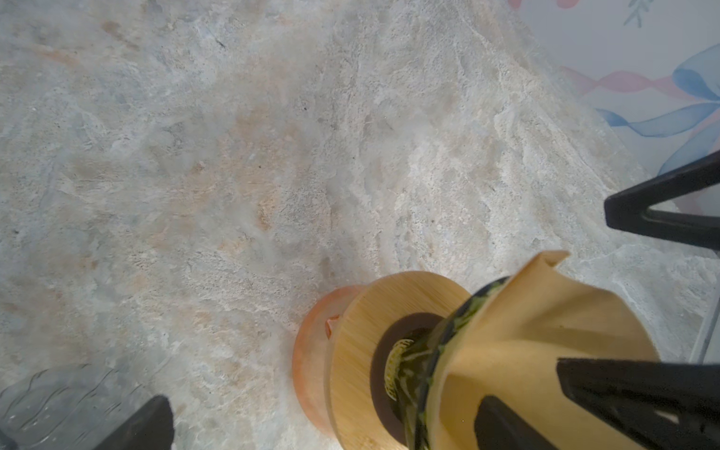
| the dripper near (431, 381)–point (434, 52) distance (m) | 0.334 |
| camera depth of point (487, 125) (m) | 0.351 |
| the orange carafe near (308, 366) ↔ point (370, 80) distance (m) | 0.245 |
| sensor-to-orange carafe near (308, 366) distance (m) | 0.214 |
| depth of the dripper near (431, 381) (m) | 0.093 |
| closer one (point (434, 52), point (183, 66)) | point (183, 66) |
| range to point (607, 24) (m) | 0.410 |
| depth at point (332, 177) (m) | 0.276 |
